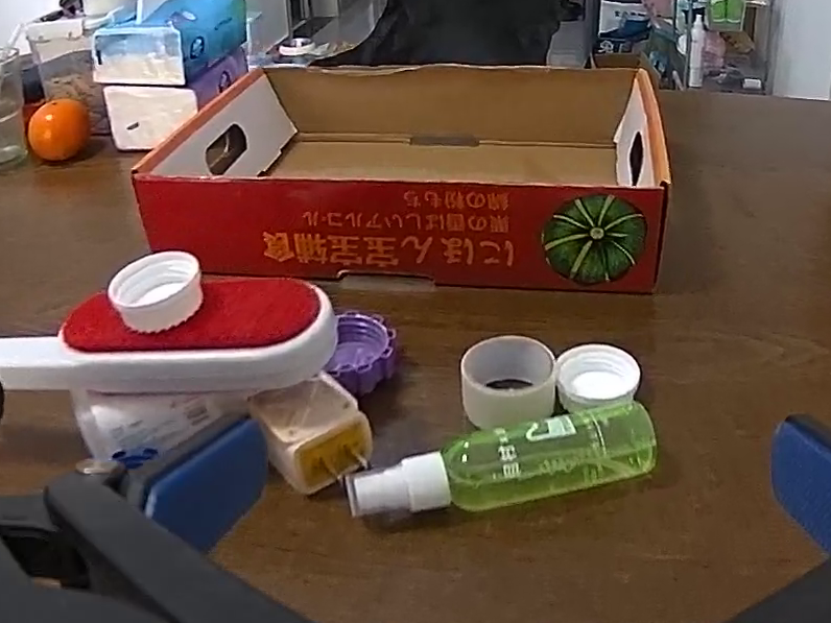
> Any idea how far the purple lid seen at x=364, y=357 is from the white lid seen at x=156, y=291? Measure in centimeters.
~11.9 centimeters.
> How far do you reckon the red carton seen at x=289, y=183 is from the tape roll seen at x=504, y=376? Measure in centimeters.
~17.0 centimeters.
